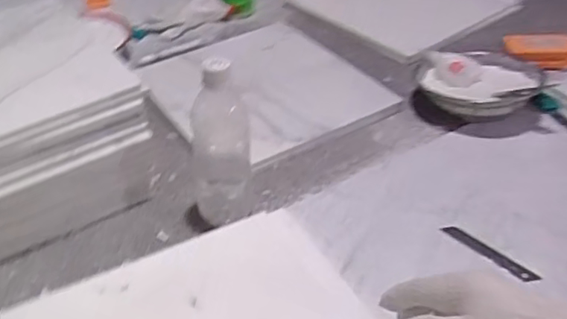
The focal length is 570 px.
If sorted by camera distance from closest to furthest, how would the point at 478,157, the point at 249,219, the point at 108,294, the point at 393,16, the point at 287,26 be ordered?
the point at 108,294, the point at 249,219, the point at 478,157, the point at 287,26, the point at 393,16

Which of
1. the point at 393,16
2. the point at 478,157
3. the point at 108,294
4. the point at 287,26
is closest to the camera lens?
the point at 108,294

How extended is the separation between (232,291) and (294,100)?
340 millimetres

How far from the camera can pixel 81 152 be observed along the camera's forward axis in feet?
2.036

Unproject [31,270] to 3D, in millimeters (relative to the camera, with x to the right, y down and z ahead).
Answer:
(-283, 126, 618)

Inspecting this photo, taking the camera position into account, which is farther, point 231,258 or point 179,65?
point 179,65

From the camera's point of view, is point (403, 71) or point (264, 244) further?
point (403, 71)

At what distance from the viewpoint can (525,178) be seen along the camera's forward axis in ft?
2.479

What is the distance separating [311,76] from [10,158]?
0.476 meters

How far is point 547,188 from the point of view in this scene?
0.740 metres

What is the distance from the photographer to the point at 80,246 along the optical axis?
0.657 meters

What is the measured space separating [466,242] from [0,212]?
51.2cm

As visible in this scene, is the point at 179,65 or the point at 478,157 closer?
the point at 478,157

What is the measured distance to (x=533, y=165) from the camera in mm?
776

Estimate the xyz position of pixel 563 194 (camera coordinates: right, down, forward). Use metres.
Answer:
(0.320, 0.039, 0.731)

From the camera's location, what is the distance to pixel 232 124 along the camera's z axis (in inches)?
24.97

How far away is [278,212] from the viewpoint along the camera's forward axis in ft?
2.229

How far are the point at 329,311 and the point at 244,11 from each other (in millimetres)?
663

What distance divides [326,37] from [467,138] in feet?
1.030

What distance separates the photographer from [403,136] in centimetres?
82.5

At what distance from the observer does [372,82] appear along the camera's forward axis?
0.901 meters

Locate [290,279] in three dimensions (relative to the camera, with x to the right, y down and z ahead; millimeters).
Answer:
(5, 123, 605)

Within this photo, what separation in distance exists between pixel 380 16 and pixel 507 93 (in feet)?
1.243
